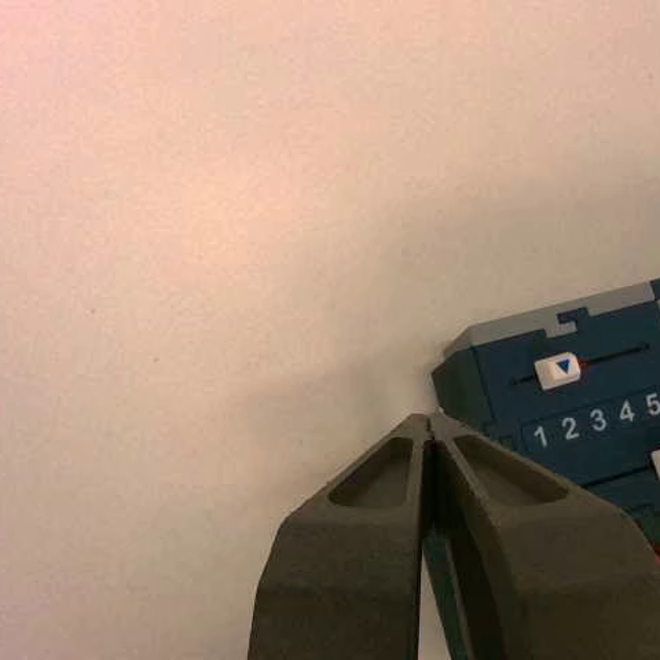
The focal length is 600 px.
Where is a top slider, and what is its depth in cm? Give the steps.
Pixel: (561, 369)
Opposite edges: (536, 376), (580, 364)
Apparent size = √((580 - 536)² + (376 - 364)²) = 46 px
True size ≈ 2.1 cm
Depth = focal length · true size / apparent size = 600 · 2.1 / 46 = 27.4 cm
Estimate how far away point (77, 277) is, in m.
0.37
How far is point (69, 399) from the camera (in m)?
0.35
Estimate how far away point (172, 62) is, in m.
0.40
